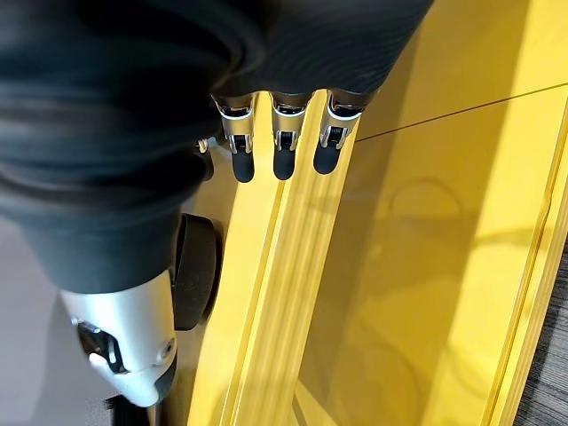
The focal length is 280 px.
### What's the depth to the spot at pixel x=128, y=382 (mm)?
86 millimeters

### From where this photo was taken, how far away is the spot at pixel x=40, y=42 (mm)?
34 millimeters

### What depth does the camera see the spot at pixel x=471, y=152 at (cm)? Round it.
36 centimeters

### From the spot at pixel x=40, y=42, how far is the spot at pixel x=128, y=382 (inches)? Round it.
3 inches

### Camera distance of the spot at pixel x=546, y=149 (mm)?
297 millimeters

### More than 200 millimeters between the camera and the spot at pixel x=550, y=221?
yes

